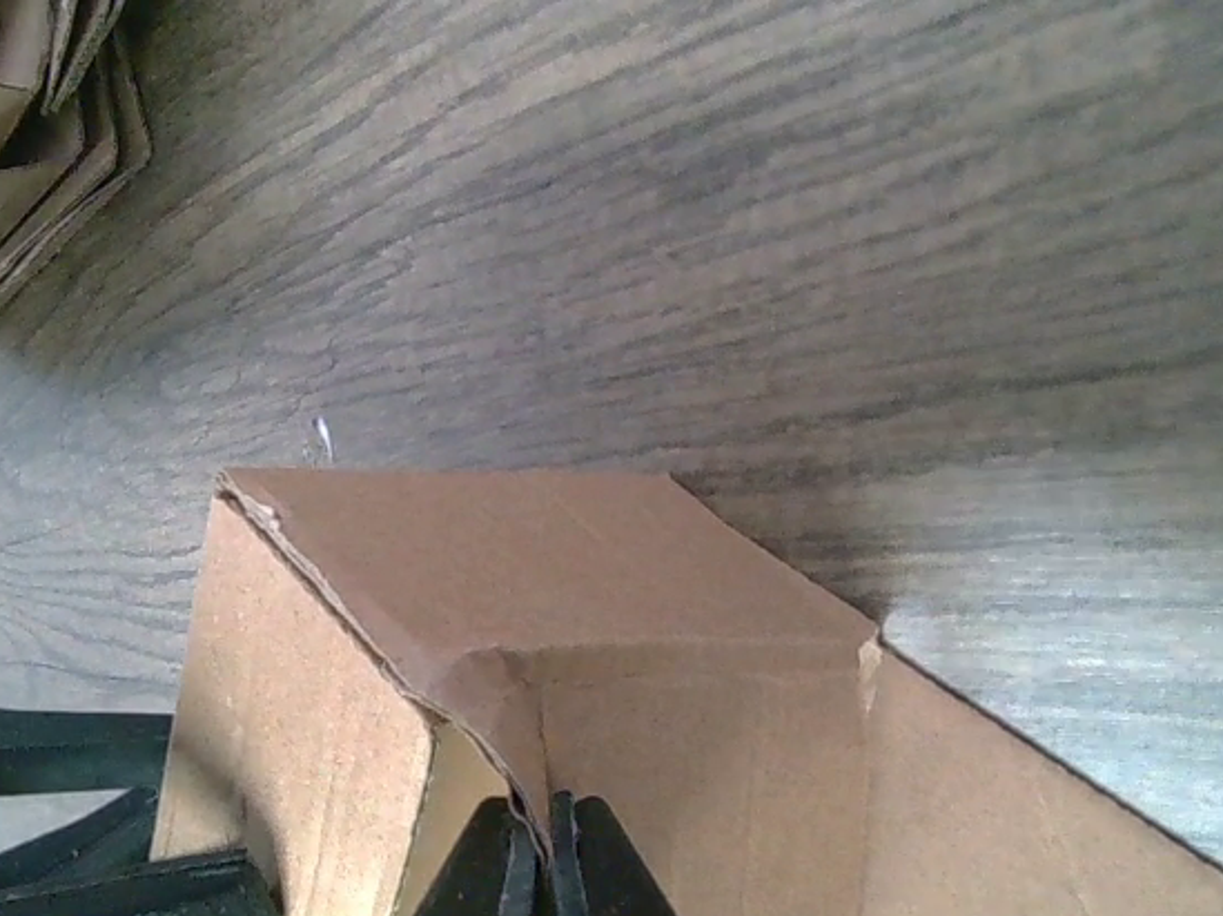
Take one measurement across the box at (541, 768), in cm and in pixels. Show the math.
Real size ≈ 14.2 cm
Endpoints: (168, 767), (1070, 770)
Apparent size = √((1070 − 168)² + (770 − 767)²) = 902 px
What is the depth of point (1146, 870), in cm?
13.0
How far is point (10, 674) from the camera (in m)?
0.44
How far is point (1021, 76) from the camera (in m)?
0.12
